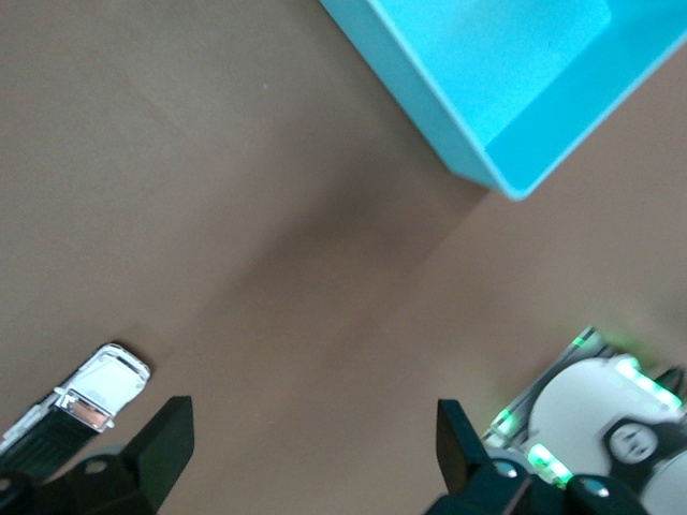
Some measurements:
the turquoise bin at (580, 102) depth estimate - 0.355 m
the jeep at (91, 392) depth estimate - 0.350 m
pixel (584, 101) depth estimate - 0.349 m
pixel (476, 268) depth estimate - 0.446 m
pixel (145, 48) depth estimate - 0.317 m
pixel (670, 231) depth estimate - 0.503 m
